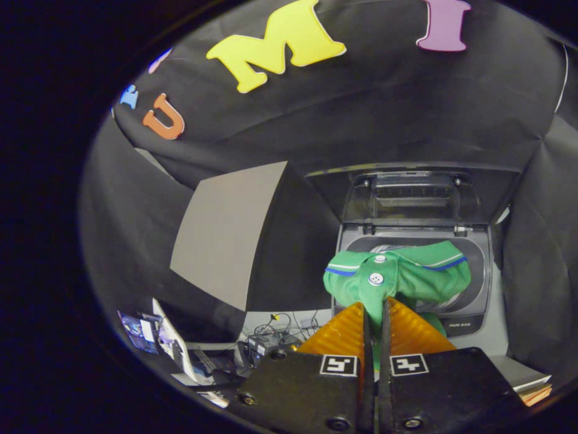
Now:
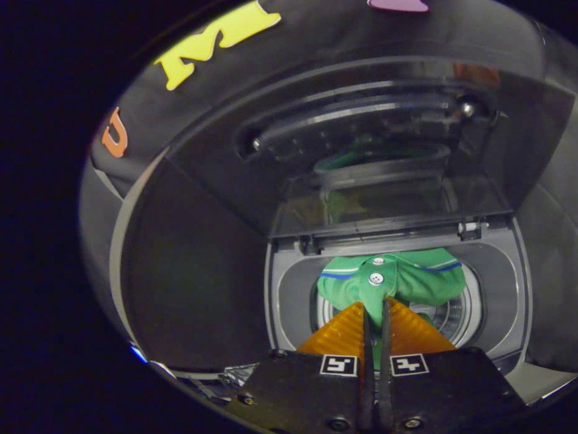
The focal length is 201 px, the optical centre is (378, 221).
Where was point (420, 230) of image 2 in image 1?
[436, 227]
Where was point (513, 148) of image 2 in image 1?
[482, 195]
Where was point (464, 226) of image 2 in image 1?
[457, 228]
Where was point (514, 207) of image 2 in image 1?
[490, 221]
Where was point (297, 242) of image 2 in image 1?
[361, 226]
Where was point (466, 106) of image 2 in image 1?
[458, 181]
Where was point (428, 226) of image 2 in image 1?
[437, 226]
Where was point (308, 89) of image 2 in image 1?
[397, 170]
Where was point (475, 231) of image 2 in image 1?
[464, 232]
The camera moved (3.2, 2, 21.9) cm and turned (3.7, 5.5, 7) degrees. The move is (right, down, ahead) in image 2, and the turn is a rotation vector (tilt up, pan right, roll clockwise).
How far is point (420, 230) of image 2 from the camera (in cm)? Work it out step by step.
Same point in image 1: (436, 227)
Lens distortion: small
With the camera's turn undone = (436, 227) rotated by (-3.7, -5.5, -7) degrees = (417, 234)
Parallax in y = 234 - 230 = 4 px, too small to triangulate
Depth ≈ 26.9 cm
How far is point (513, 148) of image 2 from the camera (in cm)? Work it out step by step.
Same point in image 1: (482, 195)
Lens distortion: too large to triangulate
Depth ≈ 13.7 cm
